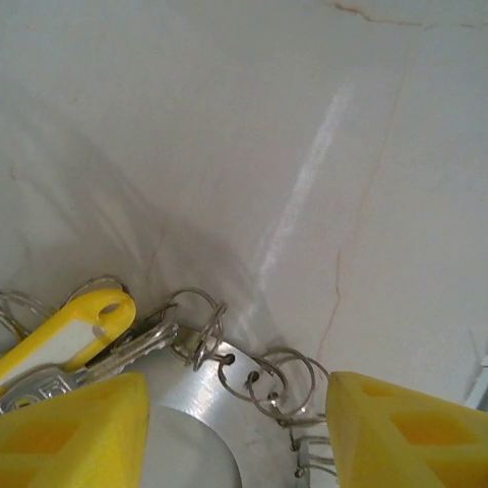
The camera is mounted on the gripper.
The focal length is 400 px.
(1) teleop check: sideways distance from claw to the yellow-headed key at (x=59, y=341)?
A. 1.8 in to the right B. 1.8 in to the left
Solution: B.
(2) Ignoring left-right and up-down, how far ahead of the fingers along the gripper's pointing direction is the grey metal plate at (x=211, y=390)?
A. 1.8 in B. 2.7 in C. 1.3 in
Solution: C.
(3) lateral delta fingertips to the grey metal plate at (x=211, y=390)
Solution: 0.3 in to the left
(4) how far till the fingertips are even with the yellow-headed key at (x=59, y=341)
Solution: 0.5 in
